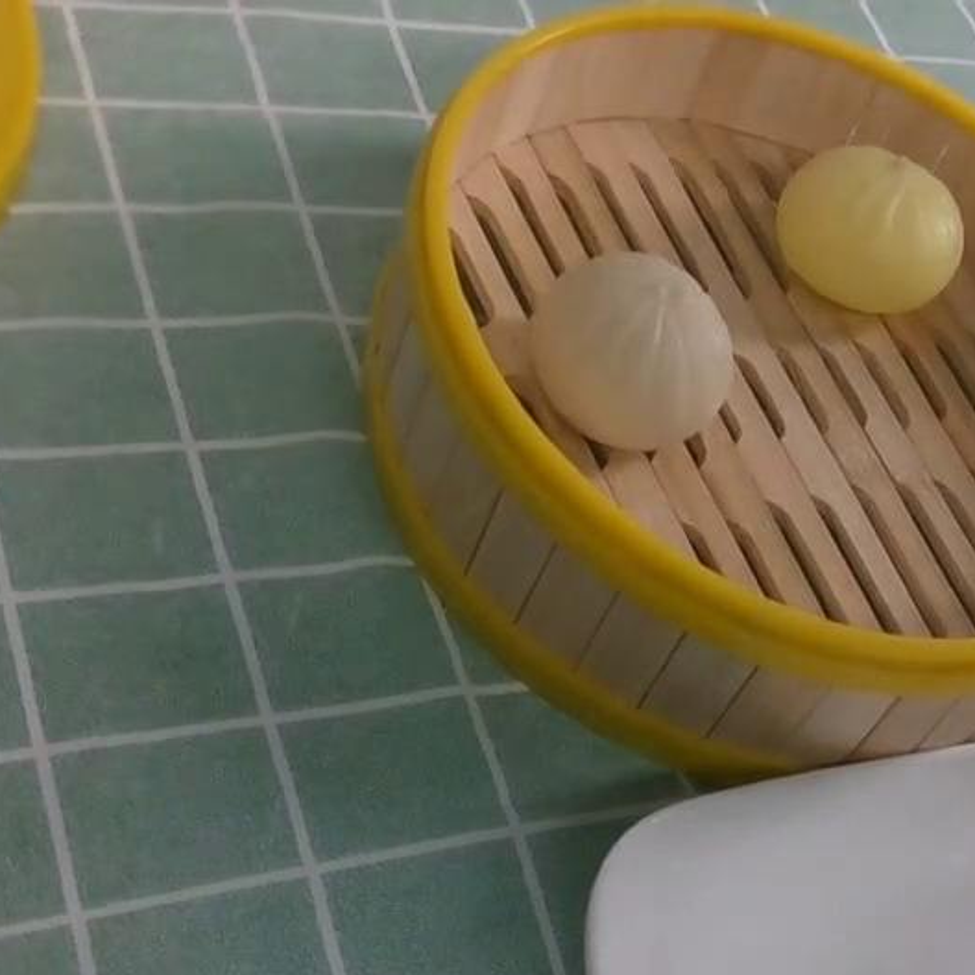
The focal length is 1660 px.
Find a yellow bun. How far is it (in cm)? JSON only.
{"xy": [866, 224], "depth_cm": 47.2}
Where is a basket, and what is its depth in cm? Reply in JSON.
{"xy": [693, 606], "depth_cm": 37.2}
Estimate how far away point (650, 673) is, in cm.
39.5
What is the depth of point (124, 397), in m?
0.42
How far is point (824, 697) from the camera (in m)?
0.39
